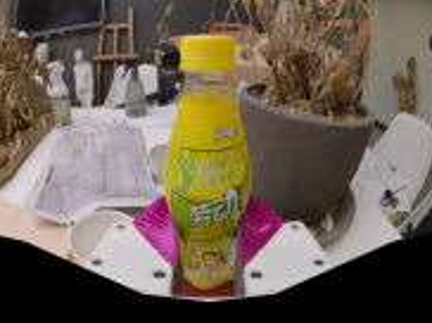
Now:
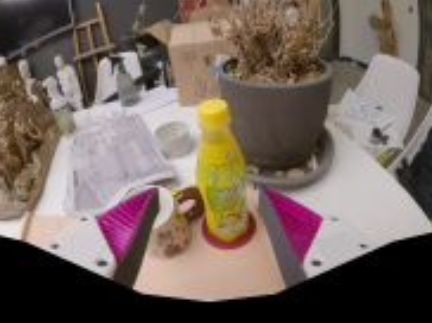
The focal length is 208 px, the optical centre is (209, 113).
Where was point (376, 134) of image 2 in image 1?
[387, 196]
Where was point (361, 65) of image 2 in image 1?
[380, 125]
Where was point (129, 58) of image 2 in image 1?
[147, 69]
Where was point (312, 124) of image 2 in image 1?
[342, 177]
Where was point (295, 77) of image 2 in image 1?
[333, 115]
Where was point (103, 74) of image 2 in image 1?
[118, 81]
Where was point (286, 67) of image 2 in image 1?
[324, 102]
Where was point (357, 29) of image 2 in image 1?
[379, 88]
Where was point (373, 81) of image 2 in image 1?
[392, 142]
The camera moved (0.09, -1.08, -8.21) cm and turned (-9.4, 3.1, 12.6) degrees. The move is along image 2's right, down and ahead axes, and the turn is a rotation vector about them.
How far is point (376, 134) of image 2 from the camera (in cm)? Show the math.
Match in image 1: (387, 196)
Lens distortion: too large to triangulate
Estimated depth ≈ 72.5 cm
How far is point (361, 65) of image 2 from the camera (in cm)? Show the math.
Match in image 1: (380, 125)
Lens distortion: too large to triangulate
Estimated depth ≈ 293.9 cm
